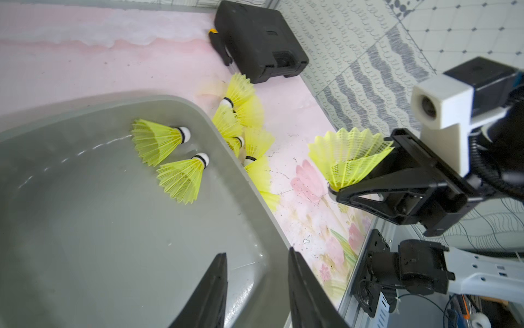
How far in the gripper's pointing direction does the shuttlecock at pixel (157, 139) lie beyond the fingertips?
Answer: Estimated 6.6 inches.
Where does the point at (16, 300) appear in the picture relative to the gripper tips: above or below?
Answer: The point at (16, 300) appears below the gripper tips in the picture.
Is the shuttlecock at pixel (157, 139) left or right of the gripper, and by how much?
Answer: Something like 5.3 inches left.
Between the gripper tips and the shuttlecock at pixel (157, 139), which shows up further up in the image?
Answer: The shuttlecock at pixel (157, 139) is further up in the image.
